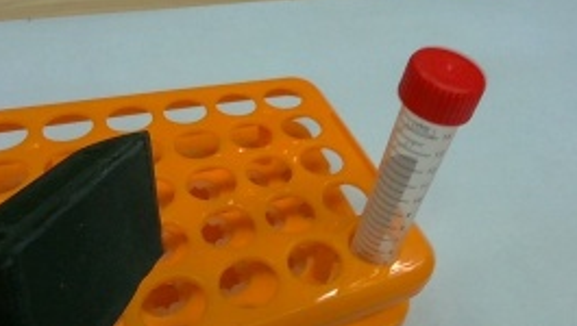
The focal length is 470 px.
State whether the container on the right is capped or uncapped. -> It is capped.
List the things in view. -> orange rack, red-capped tube, black gripper finger, pale surface
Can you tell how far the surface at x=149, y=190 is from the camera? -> The distance between the lens and the surface at x=149, y=190 is 8.7 cm.
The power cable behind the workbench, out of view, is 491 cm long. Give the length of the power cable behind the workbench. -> 491 cm
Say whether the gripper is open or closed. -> Can't tell, only one finger visible
